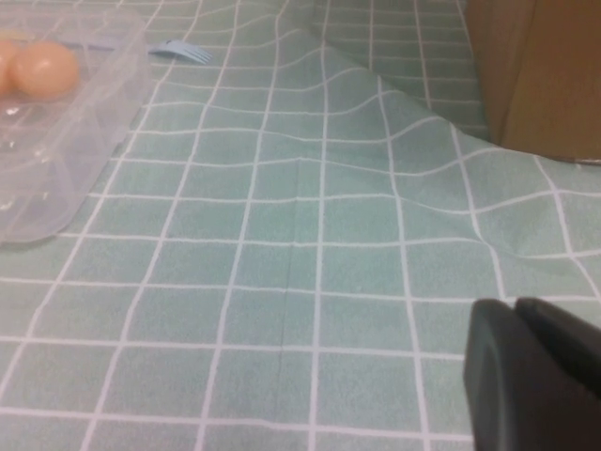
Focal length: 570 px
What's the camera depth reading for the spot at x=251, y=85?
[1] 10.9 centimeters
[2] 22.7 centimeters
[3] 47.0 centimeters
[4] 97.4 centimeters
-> [3]
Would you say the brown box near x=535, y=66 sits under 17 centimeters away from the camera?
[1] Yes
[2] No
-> [2]
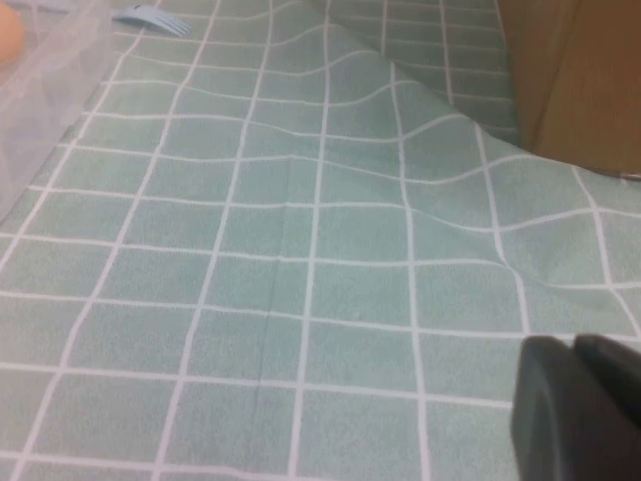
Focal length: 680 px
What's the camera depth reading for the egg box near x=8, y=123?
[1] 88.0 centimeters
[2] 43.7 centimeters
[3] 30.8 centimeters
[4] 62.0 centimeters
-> [3]
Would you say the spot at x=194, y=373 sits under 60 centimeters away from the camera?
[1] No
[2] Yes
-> [2]
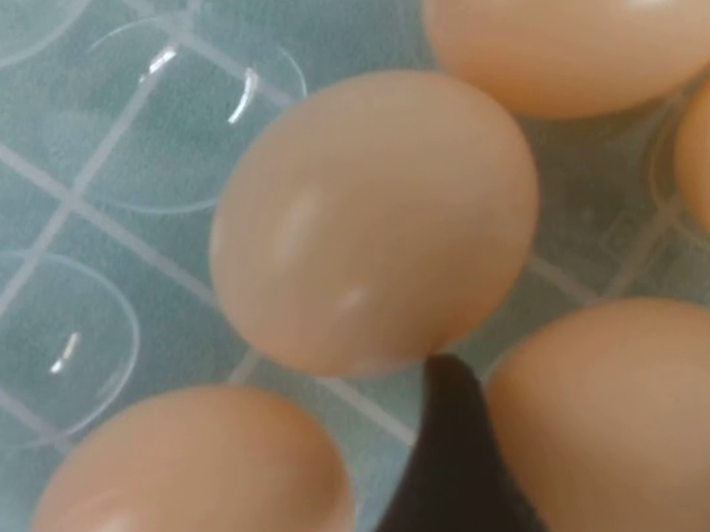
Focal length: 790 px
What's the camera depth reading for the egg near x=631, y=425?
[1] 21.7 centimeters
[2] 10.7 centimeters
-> [2]
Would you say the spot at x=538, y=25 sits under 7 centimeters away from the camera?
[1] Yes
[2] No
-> [2]
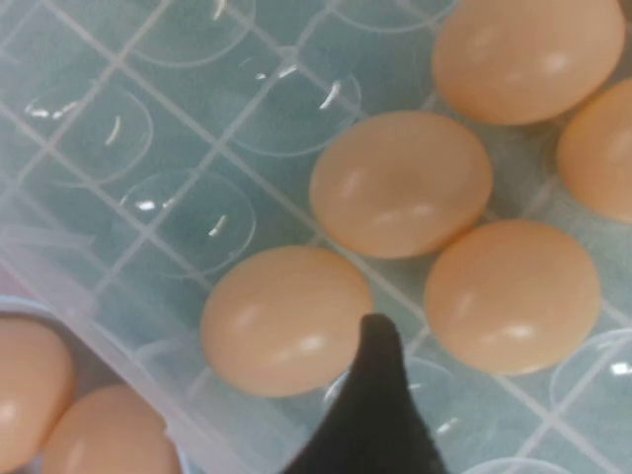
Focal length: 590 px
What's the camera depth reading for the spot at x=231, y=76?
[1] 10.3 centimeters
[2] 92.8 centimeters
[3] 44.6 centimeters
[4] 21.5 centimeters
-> [4]
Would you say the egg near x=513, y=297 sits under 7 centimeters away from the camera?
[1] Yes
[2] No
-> [2]
